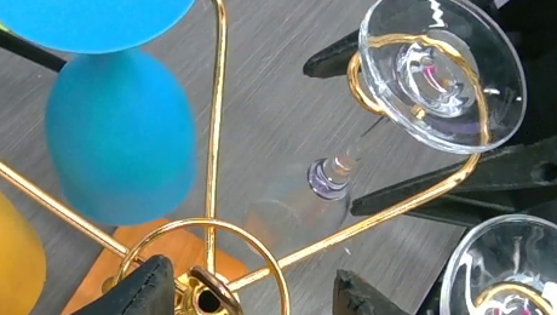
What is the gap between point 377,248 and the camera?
1.792 feet

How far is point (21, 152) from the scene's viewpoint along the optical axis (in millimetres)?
468

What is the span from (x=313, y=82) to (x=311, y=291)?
0.231 meters

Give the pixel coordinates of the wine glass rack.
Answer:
(206, 301)

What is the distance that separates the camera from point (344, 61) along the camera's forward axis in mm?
248

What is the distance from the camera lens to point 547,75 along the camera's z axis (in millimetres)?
229

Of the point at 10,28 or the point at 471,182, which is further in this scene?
the point at 471,182

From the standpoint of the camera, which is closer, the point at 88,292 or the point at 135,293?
the point at 135,293

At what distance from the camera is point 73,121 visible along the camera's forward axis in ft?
0.792

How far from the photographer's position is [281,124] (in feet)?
1.850

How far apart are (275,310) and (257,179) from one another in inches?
5.18

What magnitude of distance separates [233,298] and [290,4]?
51.9 cm

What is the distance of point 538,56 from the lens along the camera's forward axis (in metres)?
0.246

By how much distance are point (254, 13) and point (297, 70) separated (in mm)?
80

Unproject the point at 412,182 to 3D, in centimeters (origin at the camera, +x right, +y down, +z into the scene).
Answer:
(5.7, 1.1, 22.4)

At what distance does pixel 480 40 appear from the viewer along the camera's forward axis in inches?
7.66

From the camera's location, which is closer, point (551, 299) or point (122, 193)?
point (551, 299)

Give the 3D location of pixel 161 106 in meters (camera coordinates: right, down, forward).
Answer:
(-0.056, -0.024, 0.252)
